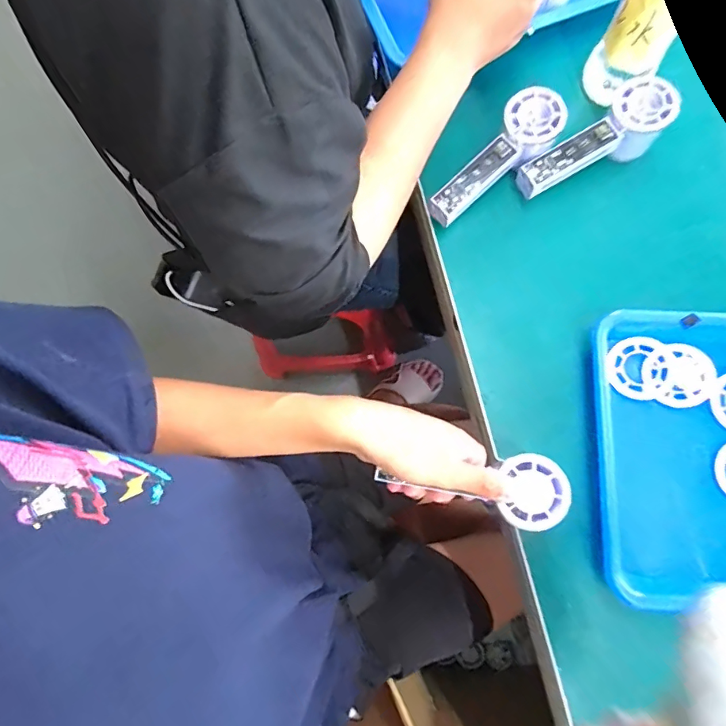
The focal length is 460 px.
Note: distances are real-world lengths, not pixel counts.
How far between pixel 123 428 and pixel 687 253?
0.54 metres

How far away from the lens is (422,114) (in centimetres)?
38.5

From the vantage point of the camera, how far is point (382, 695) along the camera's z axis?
741 millimetres

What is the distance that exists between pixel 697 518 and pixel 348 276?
368 millimetres

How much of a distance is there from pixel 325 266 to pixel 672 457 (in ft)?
1.15

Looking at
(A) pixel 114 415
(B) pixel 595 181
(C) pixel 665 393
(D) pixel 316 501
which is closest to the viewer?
(A) pixel 114 415

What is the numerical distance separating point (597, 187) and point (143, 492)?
0.50 metres

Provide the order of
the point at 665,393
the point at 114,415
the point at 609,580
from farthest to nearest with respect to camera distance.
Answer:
the point at 665,393 > the point at 609,580 > the point at 114,415

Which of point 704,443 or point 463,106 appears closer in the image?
point 704,443

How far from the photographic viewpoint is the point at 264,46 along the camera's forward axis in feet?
0.76

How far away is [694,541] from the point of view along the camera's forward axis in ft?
1.29

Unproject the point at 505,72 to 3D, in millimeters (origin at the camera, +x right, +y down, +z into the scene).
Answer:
(157, -320, 508)

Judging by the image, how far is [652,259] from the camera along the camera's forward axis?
0.46 meters

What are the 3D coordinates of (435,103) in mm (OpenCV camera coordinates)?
(60, -217, 386)

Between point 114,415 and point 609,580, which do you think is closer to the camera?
point 114,415

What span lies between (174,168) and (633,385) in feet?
1.36

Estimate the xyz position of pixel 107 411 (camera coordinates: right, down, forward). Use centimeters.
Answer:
(-17.5, 3.3, 31.7)

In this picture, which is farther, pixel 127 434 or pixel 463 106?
pixel 463 106

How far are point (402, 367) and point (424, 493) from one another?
75.4cm

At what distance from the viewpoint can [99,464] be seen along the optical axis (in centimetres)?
24.1

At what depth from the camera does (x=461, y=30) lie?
0.37 metres

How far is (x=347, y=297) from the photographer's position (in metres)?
0.40

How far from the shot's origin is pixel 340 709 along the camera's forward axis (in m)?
0.51
